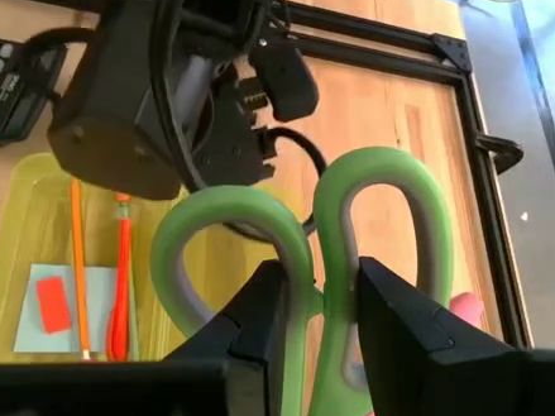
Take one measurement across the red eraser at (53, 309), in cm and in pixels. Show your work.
True size ≈ 4.8 cm
Opposite edges: (48, 279), (58, 331)
Size in the image = √((58 - 48)² + (331 - 279)²) = 53 px
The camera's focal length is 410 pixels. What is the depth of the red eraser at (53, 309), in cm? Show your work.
Depth = focal length · true size / size in the image = 410 · 4.8 / 53 = 37.1 cm
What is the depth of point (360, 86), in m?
0.569
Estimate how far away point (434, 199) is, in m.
0.104
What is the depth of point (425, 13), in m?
0.653
